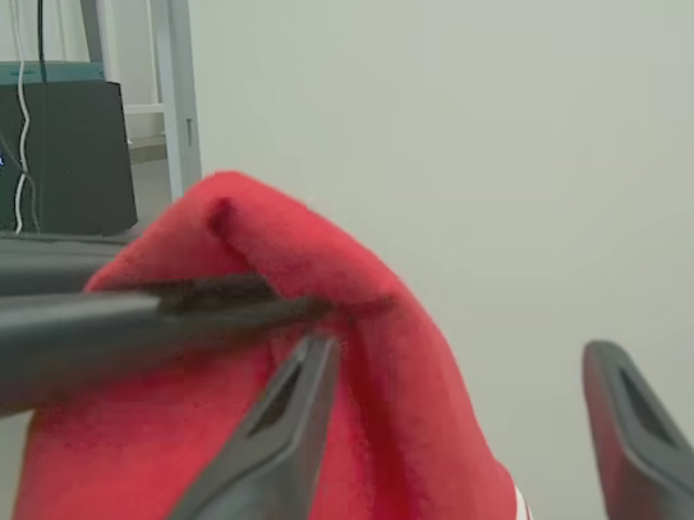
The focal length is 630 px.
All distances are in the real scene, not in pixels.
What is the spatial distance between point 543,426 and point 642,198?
10.71 inches

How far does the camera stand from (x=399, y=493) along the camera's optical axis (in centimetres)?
10.7

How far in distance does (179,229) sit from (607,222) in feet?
1.752

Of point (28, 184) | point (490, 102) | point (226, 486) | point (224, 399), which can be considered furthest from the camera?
point (28, 184)

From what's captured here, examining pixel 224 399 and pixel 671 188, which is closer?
pixel 224 399

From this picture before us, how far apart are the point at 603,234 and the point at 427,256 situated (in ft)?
0.645

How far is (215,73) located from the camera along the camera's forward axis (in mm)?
797

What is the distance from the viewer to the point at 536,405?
0.656 metres

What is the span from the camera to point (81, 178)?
2.022 m

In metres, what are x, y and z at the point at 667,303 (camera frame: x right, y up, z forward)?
(0.300, -0.039, 0.550)

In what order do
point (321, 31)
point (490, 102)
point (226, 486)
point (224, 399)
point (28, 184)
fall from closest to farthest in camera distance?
point (226, 486) → point (224, 399) → point (490, 102) → point (321, 31) → point (28, 184)

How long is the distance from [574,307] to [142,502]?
0.558 m

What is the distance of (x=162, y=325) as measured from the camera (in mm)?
114

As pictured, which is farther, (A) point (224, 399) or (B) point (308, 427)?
(A) point (224, 399)

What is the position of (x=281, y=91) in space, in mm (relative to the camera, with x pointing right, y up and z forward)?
(-70, 187, 748)

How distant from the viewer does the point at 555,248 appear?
602 mm

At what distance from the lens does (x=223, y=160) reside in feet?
2.699

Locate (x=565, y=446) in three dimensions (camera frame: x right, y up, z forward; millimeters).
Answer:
(237, -205, 647)

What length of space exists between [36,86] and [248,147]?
125.0cm

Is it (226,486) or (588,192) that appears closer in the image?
(226,486)

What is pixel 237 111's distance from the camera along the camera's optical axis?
794 millimetres

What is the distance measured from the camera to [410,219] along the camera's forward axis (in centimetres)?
69.0
